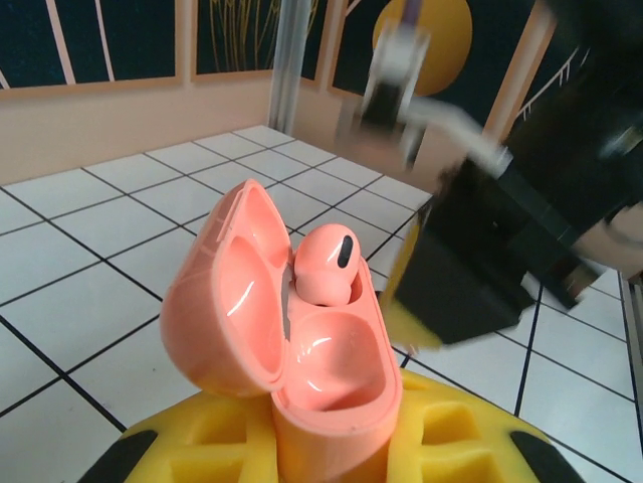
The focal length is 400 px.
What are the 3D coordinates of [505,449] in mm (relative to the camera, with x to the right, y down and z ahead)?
(29, 32, 62)

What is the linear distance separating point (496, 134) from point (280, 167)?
37.5 cm

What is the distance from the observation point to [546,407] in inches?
13.78

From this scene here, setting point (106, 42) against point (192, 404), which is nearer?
point (192, 404)

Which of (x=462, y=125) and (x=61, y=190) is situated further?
(x=61, y=190)

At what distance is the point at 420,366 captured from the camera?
36.2cm

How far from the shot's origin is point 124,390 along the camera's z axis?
28.8 centimetres

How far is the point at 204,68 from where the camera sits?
662mm

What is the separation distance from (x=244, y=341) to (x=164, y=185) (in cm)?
53.6

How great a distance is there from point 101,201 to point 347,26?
544mm

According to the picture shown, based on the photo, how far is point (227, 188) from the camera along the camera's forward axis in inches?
22.89

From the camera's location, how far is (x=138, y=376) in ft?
0.986

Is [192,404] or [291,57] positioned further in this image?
[291,57]

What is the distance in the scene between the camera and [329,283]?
0.090m

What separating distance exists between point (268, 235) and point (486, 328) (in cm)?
12.8

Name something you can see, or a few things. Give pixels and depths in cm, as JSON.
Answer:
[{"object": "salmon-pink charging case", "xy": [337, 377], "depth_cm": 7.5}]

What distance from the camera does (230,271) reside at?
0.070 metres

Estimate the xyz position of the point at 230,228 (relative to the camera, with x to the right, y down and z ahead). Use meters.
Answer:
(-0.017, -0.003, 0.074)
